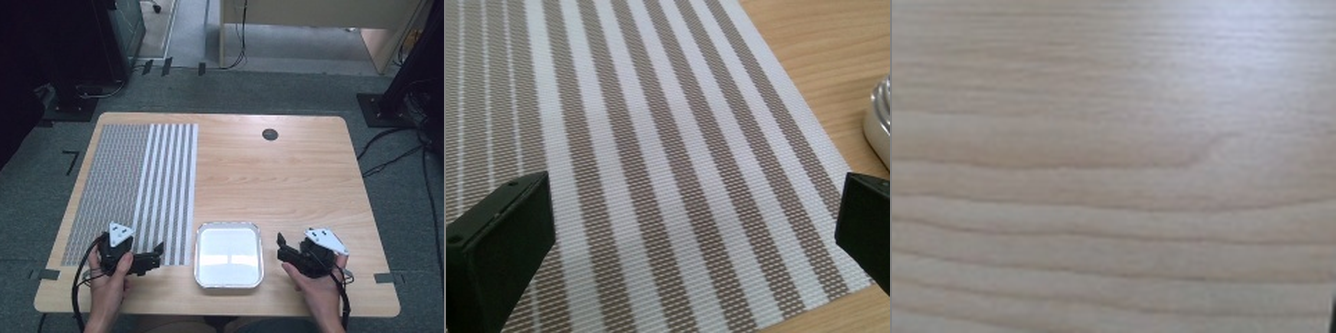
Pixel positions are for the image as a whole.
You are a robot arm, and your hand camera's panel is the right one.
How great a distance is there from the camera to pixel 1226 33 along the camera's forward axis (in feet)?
0.721

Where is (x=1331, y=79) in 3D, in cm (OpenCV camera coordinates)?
(5.7, -2.3, 20.6)

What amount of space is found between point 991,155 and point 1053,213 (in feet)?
0.086

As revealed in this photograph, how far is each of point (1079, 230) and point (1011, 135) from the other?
3.7 cm

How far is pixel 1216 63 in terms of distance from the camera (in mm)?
210

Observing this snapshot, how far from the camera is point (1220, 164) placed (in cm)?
18.3

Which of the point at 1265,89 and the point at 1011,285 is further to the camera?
the point at 1265,89

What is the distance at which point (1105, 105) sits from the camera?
198mm

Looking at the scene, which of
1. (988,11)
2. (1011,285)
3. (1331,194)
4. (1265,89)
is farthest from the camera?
(988,11)

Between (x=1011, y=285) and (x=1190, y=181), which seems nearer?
(x=1011, y=285)

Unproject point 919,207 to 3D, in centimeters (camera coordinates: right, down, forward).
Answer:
(-4.8, 1.0, 17.1)

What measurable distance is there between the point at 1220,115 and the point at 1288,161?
22 millimetres

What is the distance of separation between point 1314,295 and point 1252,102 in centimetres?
6.1

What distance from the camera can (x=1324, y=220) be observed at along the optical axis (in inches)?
6.74

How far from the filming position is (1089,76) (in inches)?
8.13

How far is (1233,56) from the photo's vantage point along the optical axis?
0.213 m

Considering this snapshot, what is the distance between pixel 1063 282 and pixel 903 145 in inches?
2.45

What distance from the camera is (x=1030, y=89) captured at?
202mm

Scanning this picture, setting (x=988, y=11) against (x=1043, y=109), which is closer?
(x=1043, y=109)

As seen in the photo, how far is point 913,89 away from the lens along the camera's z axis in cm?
20.2

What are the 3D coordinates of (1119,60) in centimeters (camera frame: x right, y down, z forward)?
(0.1, -3.0, 21.1)

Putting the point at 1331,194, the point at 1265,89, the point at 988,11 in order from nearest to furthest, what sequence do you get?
1. the point at 1331,194
2. the point at 1265,89
3. the point at 988,11
